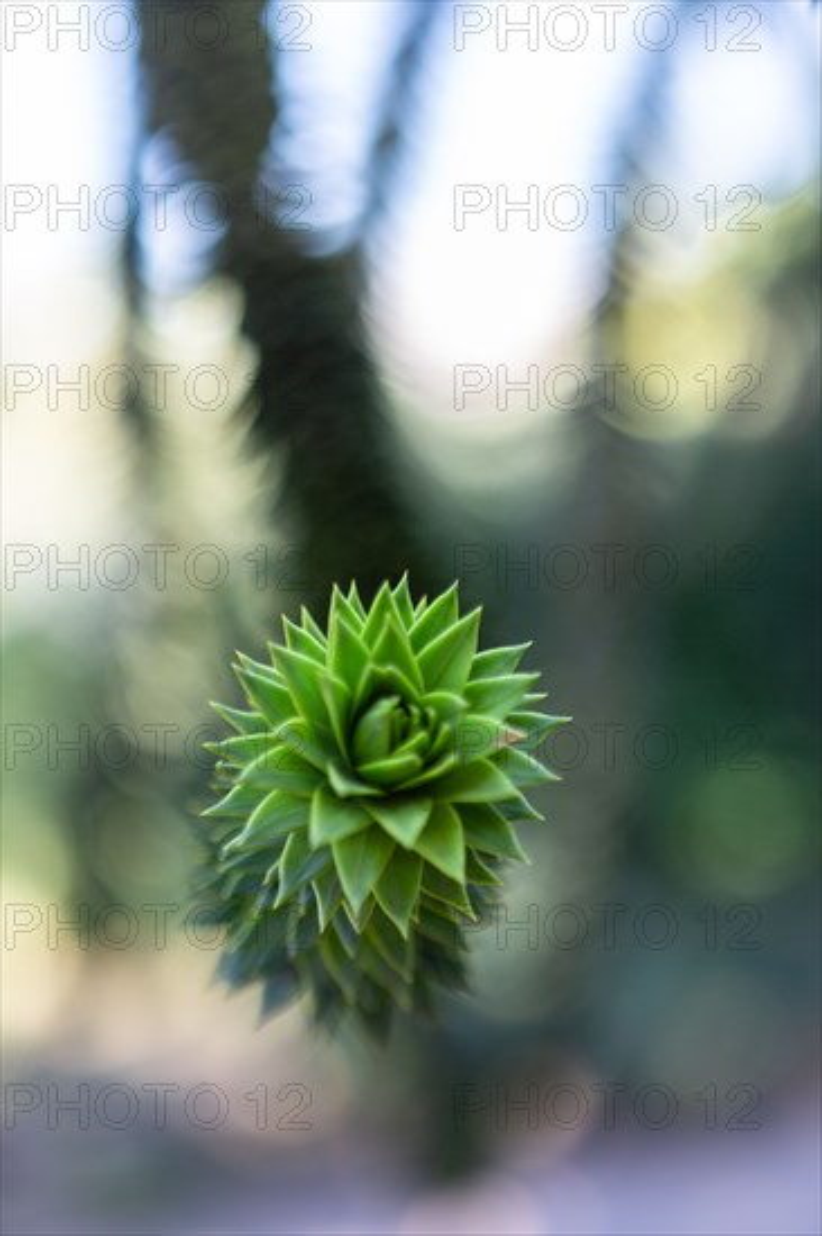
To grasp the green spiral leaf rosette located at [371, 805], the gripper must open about 8 cm.
